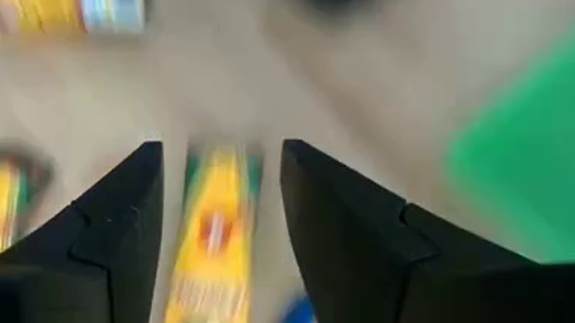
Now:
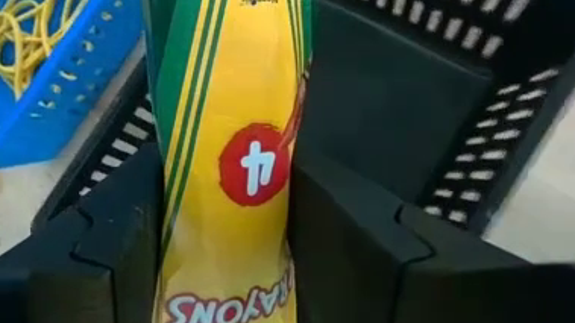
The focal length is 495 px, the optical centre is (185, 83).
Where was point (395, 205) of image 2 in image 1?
on the gripper
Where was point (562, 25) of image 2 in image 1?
out of view
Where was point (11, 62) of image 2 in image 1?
out of view
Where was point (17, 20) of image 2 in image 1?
out of view
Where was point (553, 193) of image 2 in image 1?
out of view
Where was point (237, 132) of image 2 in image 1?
out of view
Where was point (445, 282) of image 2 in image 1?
on the gripper
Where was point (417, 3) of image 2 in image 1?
out of view
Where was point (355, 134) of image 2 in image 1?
out of view
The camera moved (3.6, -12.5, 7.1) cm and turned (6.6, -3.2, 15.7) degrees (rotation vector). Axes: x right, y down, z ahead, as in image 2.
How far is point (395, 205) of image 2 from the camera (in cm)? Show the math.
Same point in image 1: it moves with the camera, so can't triangulate
Estimated depth ≈ 7.3 cm
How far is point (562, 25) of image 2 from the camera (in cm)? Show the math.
Same point in image 1: out of view, so can't triangulate
Estimated depth ≈ 13.6 cm
